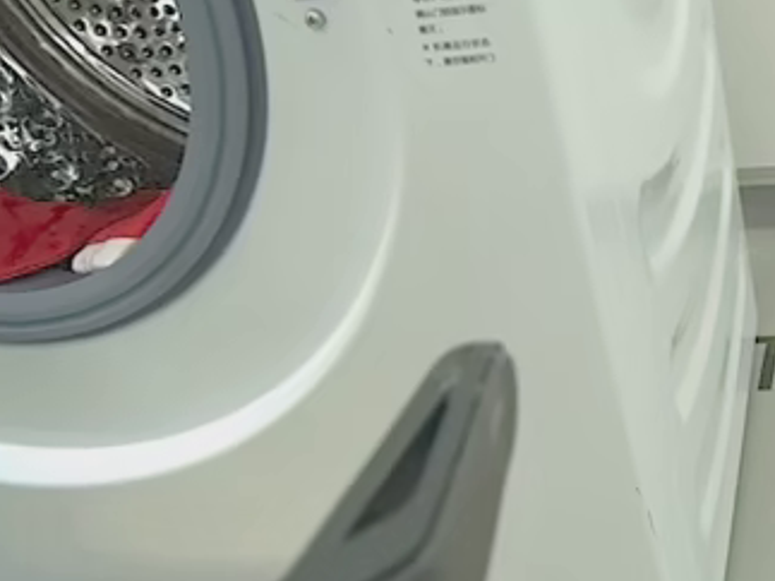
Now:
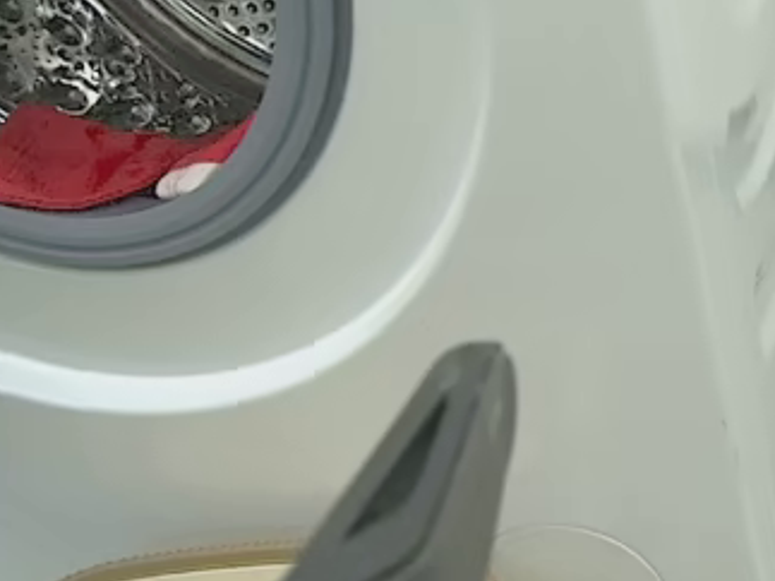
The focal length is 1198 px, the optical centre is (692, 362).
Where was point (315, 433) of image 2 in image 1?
[235, 503]
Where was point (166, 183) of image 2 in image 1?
[83, 258]
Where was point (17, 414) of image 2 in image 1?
out of view
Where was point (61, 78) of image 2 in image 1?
out of view
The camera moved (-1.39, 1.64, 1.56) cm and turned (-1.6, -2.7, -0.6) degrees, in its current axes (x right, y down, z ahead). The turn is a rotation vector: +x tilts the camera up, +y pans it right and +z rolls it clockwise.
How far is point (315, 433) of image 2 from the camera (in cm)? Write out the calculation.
Match in image 1: (235, 503)
Lens distortion: small
Corrected for the turn = (235, 503) rotated by (1.6, 2.7, 0.6) degrees = (299, 463)
Shift in y = 463 - 433 = 30 px
Pixels from centre = 463 - 362 = 101 px
Depth = (focal length * move down - pixels from centre * move ahead) / shift = (1198 * 1.64 - 101 * 1.56) / 30 = (1964.72 - 157.56) / 30 = 1807.16 / 30 = 60.2 cm
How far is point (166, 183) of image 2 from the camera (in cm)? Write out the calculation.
Match in image 1: (83, 258)
Lens distortion: small
Corrected for the turn = (83, 258) rotated by (1.6, 2.7, 0.6) degrees = (152, 221)
Shift in y = 221 - 183 = 38 px
Pixels from centre = 221 - 362 = -141 px
Depth = (focal length * move down - pixels from centre * move ahead) / shift = (1198 * 1.64 - (-141) * 1.56) / 38 = (1964.72 - (-219.96)) / 38 = 2184.68 / 38 = 57.5 cm
